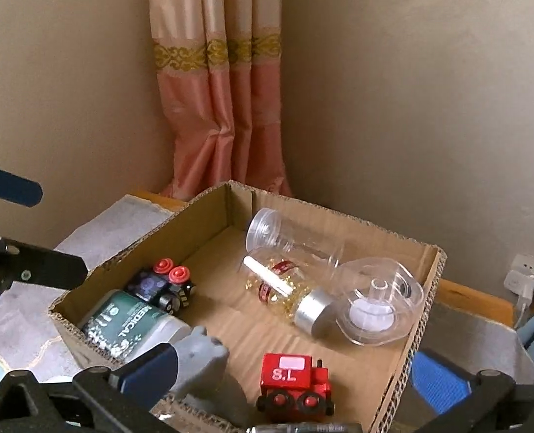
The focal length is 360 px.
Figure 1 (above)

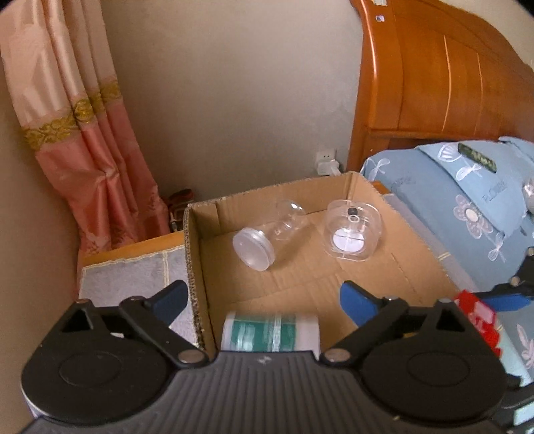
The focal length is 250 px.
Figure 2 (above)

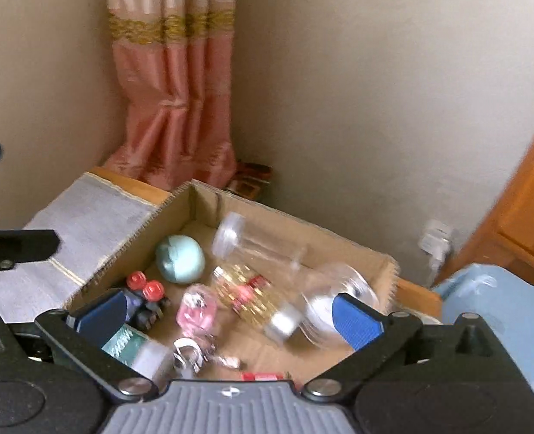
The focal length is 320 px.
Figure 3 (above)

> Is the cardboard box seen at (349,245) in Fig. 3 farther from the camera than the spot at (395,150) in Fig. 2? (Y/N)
N
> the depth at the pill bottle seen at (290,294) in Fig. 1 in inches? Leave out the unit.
12.2
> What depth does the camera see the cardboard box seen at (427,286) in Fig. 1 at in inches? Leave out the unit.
11.6
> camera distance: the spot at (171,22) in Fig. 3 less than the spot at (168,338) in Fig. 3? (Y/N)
N
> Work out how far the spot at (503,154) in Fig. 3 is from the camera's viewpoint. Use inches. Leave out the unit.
24.9
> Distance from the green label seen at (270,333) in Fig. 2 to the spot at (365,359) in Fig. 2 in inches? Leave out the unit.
6.0
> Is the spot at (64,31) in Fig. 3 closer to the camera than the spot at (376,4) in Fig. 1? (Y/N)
Y
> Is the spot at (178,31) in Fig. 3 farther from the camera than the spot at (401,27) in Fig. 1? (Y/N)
N
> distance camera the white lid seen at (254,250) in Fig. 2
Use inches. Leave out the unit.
11.2
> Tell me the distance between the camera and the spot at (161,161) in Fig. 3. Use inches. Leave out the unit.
26.6
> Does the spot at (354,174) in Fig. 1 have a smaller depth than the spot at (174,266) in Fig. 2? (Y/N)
N
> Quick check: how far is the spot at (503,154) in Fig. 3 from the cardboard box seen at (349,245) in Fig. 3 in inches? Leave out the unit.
24.2
